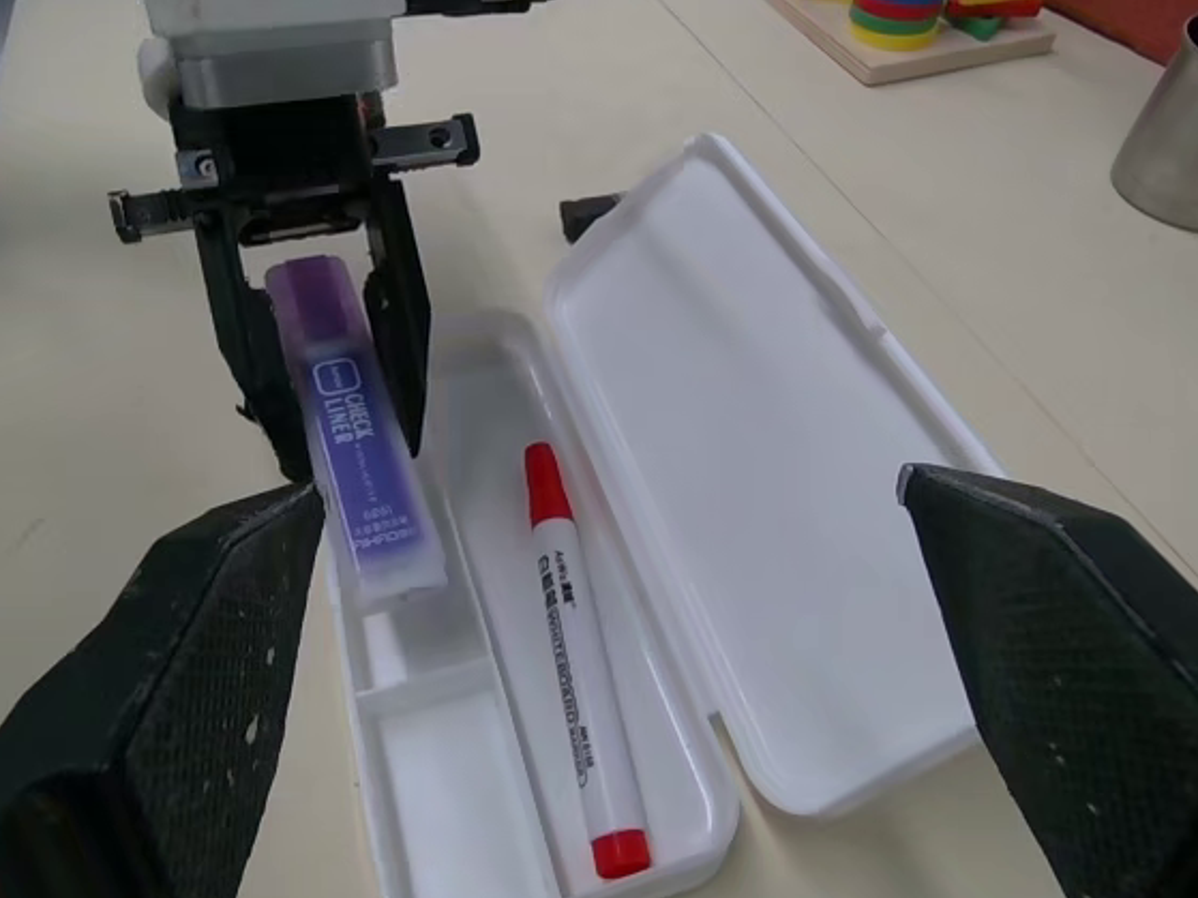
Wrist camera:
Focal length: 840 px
Question: From the camera's view, the space between the purple marker at (363, 468) and the lid at (753, 410) lies on which side of the lid at (753, 410), right or left?
Answer: left

Question: If the lid at (753, 410) is dragged toward the purple marker at (363, 468), which side of the lid at (753, 410) trails, left or right?
Answer: right

